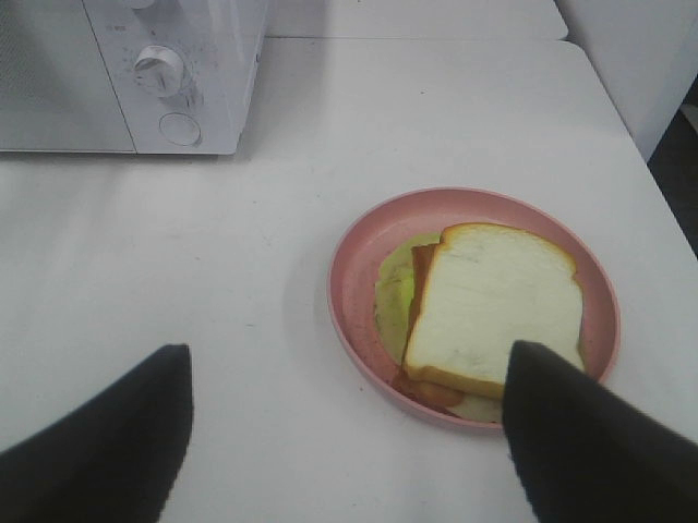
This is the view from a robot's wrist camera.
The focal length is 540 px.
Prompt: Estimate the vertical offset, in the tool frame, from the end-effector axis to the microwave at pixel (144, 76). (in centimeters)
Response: 4 cm up

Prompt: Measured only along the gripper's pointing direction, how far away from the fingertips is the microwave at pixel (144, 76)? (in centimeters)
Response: 35 cm

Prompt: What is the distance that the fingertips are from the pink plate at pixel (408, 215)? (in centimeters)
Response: 35 cm

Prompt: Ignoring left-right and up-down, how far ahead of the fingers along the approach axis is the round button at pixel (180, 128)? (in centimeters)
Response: 39 cm

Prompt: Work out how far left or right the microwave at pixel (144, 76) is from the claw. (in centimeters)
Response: 15 cm to the left

